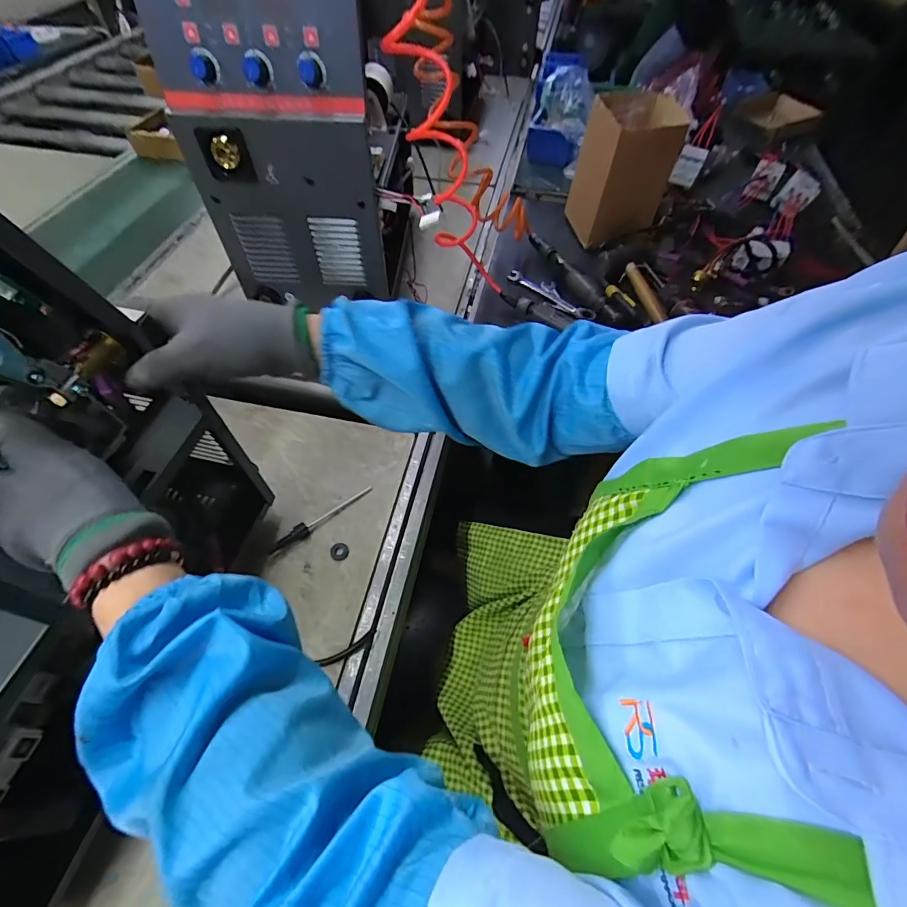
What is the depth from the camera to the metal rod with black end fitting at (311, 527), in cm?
55.9
